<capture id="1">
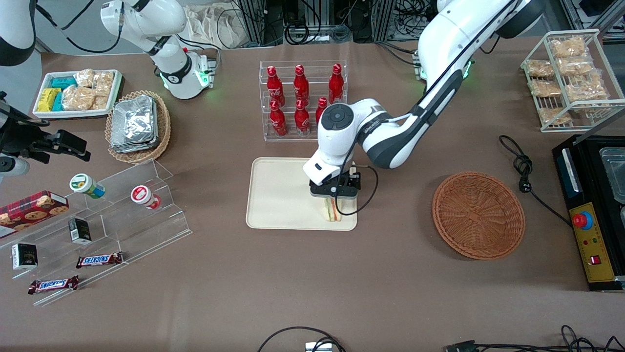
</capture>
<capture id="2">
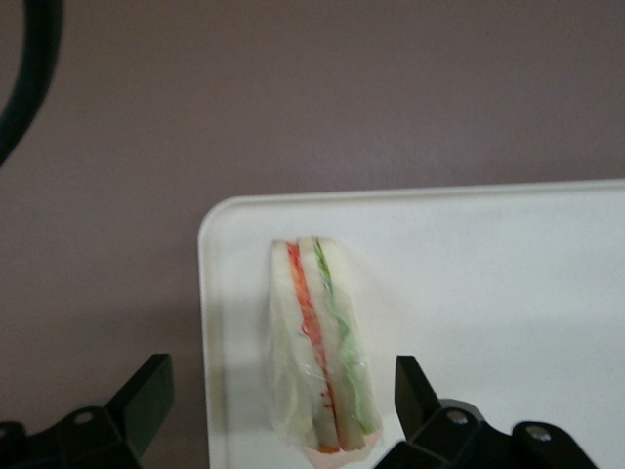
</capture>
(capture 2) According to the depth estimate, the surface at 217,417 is 28.6 cm from the camera.
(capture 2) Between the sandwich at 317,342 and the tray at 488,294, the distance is 13.5 cm.
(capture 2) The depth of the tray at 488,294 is 28.7 cm.
